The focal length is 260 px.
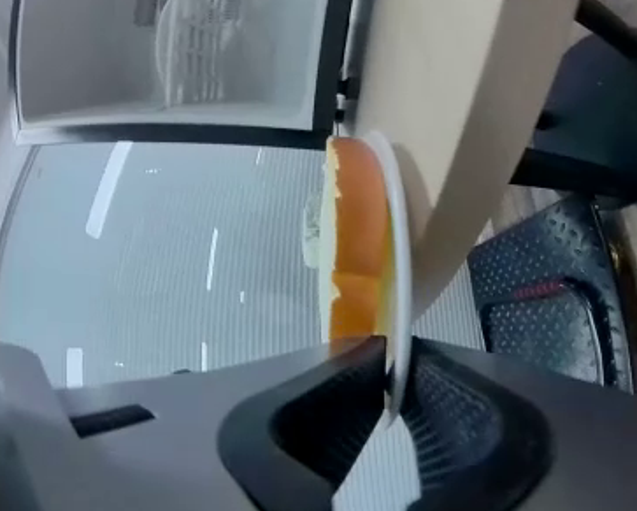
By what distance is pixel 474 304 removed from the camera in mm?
895

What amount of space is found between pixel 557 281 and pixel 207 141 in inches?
32.45

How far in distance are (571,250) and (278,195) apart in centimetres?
103.2

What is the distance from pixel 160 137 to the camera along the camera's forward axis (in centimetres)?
27.5

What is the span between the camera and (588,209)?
0.43 metres

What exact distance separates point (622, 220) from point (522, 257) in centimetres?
32.3

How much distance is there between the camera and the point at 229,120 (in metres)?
0.27

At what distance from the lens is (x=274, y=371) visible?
0.08 m

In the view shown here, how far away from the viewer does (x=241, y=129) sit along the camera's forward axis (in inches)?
10.57

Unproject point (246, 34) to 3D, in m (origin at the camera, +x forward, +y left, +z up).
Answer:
(0.367, 0.145, 0.358)

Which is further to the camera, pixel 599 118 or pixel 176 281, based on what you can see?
pixel 176 281

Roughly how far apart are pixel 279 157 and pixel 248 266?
472mm

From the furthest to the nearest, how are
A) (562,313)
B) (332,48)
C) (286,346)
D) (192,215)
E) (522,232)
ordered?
(192,215) → (286,346) → (522,232) → (562,313) → (332,48)

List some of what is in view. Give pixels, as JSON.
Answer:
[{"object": "slice", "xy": [351, 236]}]

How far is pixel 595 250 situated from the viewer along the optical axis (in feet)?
1.38

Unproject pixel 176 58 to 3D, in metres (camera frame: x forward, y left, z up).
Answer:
(0.264, 0.185, 0.219)

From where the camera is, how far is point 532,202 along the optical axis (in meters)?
0.71

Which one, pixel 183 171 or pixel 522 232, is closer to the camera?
pixel 522 232
